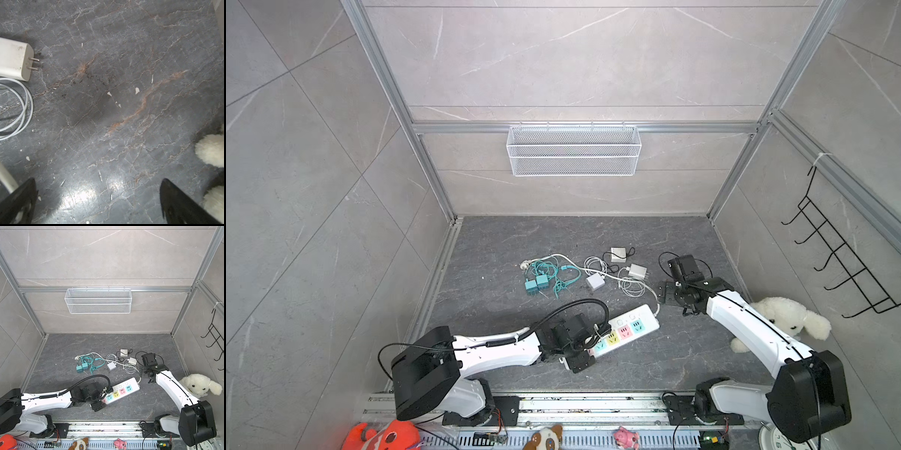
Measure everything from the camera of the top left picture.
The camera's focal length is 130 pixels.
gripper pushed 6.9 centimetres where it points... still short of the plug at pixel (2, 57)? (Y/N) Y.
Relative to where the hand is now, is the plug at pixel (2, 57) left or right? Left, no doubt.
